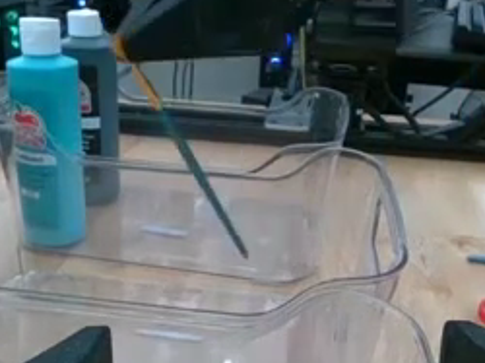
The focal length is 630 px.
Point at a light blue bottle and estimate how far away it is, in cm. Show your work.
Location: (43, 74)
Edges: (38, 19), (57, 247)
Span in pixels = sqrt((57 - 38)**2 + (247 - 19)**2) = 229 px
True span ~ 16.5 cm
Depth = focal length * true span / span in pixels = 630 * 16.5 / 229 = 45.4 cm
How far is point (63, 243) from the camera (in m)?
0.482
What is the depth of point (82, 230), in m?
0.485
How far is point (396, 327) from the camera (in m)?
0.413
